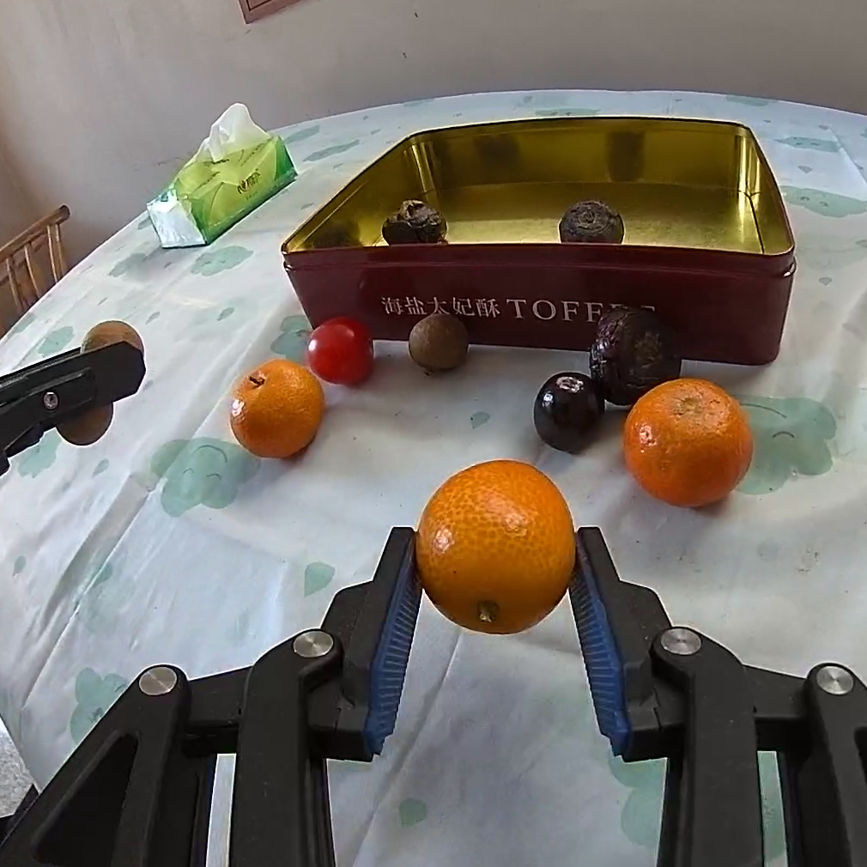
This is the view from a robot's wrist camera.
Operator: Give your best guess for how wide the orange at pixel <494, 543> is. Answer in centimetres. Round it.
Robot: Approx. 3 cm
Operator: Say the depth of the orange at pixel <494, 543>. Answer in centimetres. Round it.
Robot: Approx. 10 cm
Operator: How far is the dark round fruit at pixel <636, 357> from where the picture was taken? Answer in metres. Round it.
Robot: Approx. 0.18 m
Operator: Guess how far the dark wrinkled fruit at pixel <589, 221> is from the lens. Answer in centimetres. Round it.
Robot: Approx. 26 cm
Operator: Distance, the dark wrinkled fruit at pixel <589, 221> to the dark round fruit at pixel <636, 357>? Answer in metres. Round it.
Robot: Approx. 0.11 m
